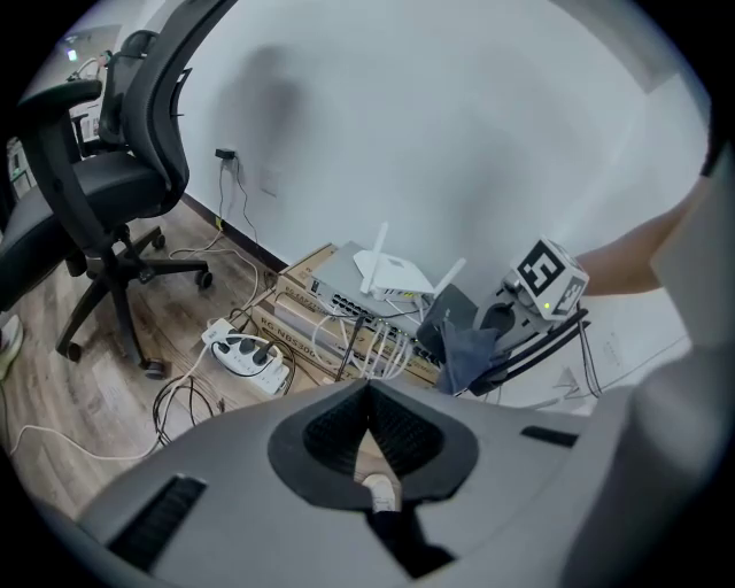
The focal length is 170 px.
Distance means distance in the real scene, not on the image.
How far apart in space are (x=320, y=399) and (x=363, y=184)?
1.615ft

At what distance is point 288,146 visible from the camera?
0.415 m

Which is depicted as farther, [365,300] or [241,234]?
[241,234]

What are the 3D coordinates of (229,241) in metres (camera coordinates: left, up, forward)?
(0.694, 0.262, 0.721)

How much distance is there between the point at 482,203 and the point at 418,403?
467 millimetres

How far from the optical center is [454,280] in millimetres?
482

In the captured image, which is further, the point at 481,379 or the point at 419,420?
the point at 481,379

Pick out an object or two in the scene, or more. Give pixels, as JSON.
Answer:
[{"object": "office chair", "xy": [115, 172]}]

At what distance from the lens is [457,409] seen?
6.6 cm

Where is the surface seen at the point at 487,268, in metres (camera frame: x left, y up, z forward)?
(-0.337, 0.072, 0.427)

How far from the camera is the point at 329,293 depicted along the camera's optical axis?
308 mm

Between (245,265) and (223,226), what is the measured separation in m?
0.282

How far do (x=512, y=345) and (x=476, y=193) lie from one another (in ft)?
1.153

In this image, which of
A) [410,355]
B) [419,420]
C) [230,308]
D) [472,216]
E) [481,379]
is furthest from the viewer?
[230,308]

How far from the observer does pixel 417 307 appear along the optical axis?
0.357 meters

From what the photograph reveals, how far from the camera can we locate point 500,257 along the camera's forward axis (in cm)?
39.9

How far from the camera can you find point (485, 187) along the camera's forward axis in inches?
12.92

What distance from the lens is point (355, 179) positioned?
424 mm
